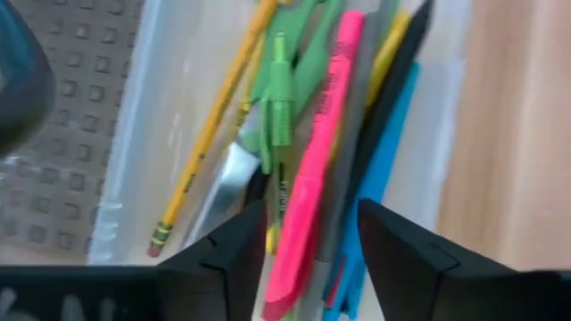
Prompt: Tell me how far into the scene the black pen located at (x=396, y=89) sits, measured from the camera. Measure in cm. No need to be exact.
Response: roughly 13cm

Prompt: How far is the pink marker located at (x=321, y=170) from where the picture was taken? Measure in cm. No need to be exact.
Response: roughly 12cm

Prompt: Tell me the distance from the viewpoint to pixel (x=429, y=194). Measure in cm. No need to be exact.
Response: roughly 15cm

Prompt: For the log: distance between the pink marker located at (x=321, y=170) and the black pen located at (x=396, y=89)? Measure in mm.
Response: roughly 50mm

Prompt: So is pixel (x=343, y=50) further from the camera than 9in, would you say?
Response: no

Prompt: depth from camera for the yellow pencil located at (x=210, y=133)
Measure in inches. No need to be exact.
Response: roughly 6in

